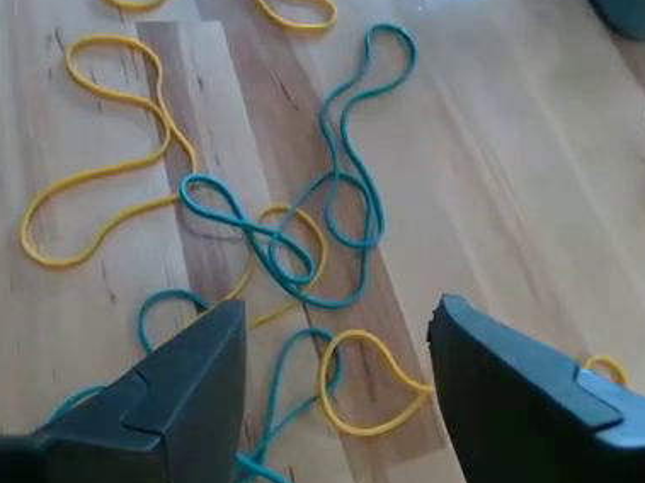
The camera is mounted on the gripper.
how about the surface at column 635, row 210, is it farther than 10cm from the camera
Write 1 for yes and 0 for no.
1
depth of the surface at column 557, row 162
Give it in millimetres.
Approx. 313mm.
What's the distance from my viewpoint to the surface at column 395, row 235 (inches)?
Approx. 10.3in.
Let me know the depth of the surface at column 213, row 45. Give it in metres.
Approx. 0.276m.
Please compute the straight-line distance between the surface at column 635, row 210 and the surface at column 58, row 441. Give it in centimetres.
Approx. 34.2cm.
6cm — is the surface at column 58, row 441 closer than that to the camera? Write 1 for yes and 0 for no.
1
